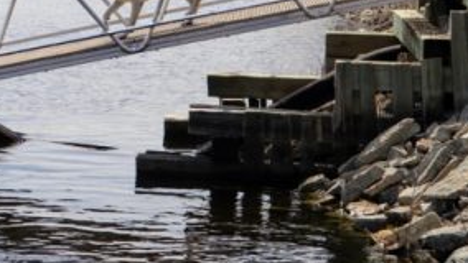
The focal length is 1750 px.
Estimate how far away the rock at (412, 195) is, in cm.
1389.8
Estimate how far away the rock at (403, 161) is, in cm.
1460.9
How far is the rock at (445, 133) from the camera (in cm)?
1468.8
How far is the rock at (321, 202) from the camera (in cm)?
1520.3
